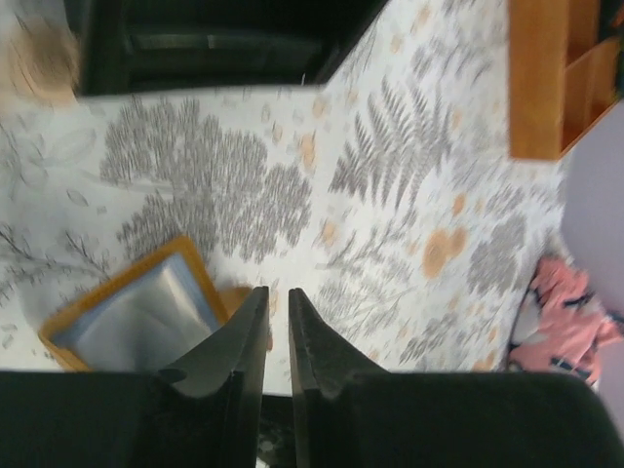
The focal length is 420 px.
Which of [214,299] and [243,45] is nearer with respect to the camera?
[243,45]

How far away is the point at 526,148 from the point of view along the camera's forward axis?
45.5 centimetres

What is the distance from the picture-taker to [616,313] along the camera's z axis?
666mm

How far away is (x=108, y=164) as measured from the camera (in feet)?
0.59

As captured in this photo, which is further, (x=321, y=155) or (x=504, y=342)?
(x=504, y=342)

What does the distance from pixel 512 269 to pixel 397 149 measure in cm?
33.0

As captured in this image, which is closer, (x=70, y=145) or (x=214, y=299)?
(x=70, y=145)

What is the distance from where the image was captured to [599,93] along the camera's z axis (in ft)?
1.74

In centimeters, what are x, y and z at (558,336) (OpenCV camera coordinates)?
(32.0, 13.4, 56.3)

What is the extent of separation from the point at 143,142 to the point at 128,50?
0.197 ft

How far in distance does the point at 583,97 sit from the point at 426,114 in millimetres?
250

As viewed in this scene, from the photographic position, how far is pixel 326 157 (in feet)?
0.91

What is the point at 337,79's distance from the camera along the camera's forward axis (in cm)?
27.2

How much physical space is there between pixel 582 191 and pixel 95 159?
2.333 feet

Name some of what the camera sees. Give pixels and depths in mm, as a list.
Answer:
- card holder (133, 312): 199 mm

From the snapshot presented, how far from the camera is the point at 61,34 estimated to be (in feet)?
0.52

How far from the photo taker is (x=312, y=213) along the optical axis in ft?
0.91

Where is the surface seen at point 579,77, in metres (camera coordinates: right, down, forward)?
(0.289, -0.170, 0.472)
